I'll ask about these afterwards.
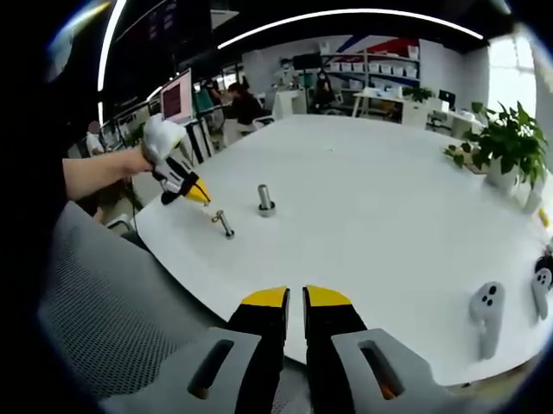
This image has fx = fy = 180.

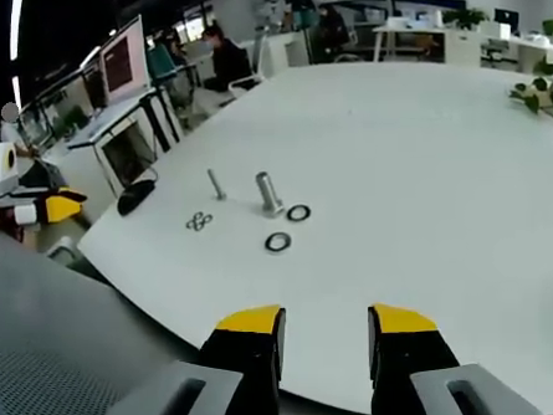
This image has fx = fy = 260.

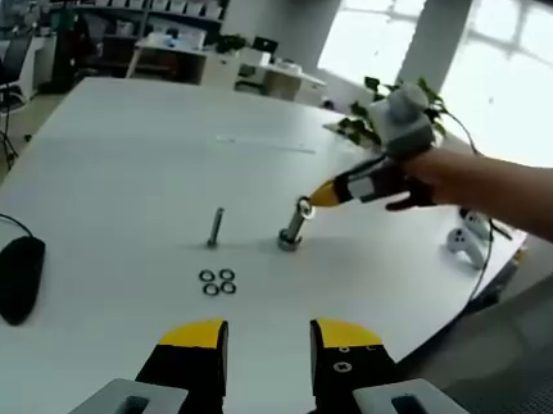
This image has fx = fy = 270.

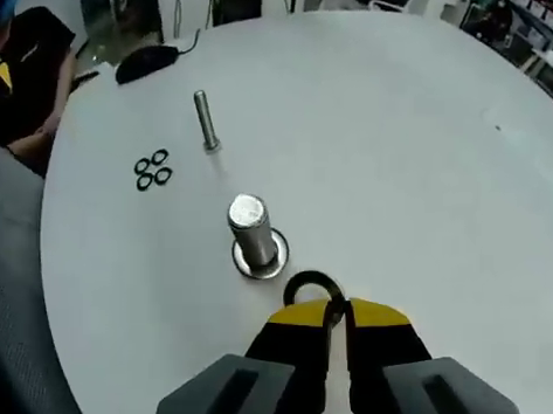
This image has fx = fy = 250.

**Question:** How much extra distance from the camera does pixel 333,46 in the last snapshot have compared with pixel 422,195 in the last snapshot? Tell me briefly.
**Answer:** 5.9 in, approximately.

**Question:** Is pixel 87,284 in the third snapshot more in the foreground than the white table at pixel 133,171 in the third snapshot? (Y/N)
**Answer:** Y

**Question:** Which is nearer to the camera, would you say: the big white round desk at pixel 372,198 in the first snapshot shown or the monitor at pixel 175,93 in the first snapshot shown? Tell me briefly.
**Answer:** The big white round desk, I think.

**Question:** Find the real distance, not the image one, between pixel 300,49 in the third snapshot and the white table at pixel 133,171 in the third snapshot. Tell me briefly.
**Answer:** Roughly 199.0 in in a straight line.

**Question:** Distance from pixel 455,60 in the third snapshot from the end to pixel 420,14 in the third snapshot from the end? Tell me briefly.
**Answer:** Just about 106.5 in.

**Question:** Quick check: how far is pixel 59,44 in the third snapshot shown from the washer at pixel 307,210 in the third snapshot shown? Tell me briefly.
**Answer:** Straight line: 171.8 in.

